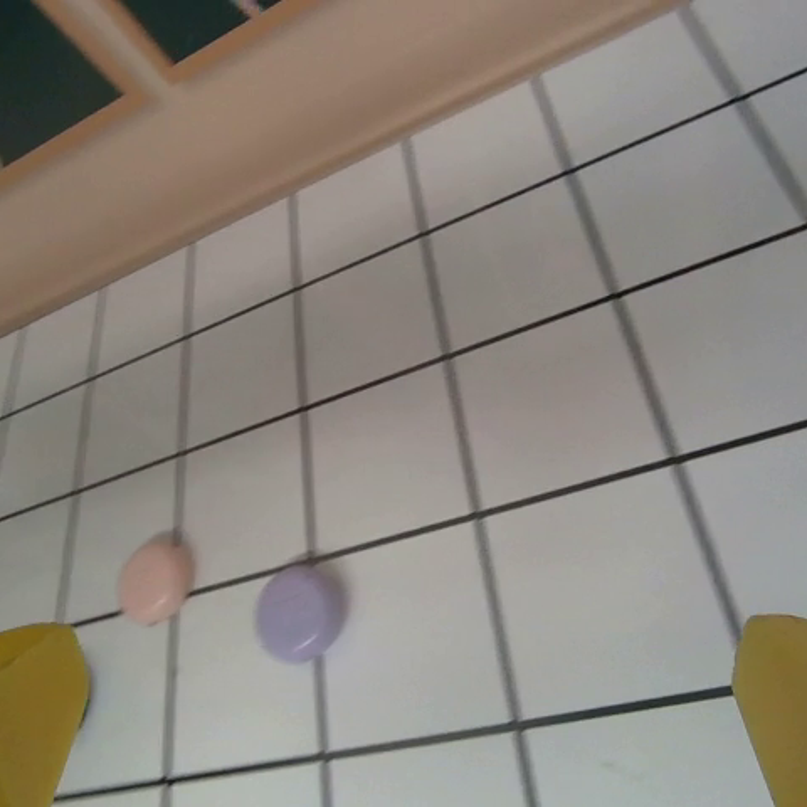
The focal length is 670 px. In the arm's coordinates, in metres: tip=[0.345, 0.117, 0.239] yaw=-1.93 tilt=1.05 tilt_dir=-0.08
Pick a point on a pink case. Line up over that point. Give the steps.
Pink case: at (157, 577)
Going straight down, the gripper lands at: (649, 743)
Error right in the image ≈ -0.261 m
Error up in the image ≈ 0.098 m
Image right, in the arm's axes = (cos(yaw), sin(yaw)) = (cos(-1.93), sin(-1.93)) = (-0.352, -0.936)
Image up, in the arm's axes = (-sin(yaw), cos(yaw)) = (0.936, -0.352)
Move = error right * image right + error up * image up = -0.261 * (-0.352, -0.936) + 0.098 * (0.936, -0.352) = (0.184, 0.210) m
Goal = tip + move = (0.345, 0.117) + (0.184, 0.210) = (0.529, 0.327) m
Length of the move = sqrt(0.184^2 + 0.210^2) = 0.279 m
Lined up already (within 0.02 m)? 0.279 >= 0.02, so no
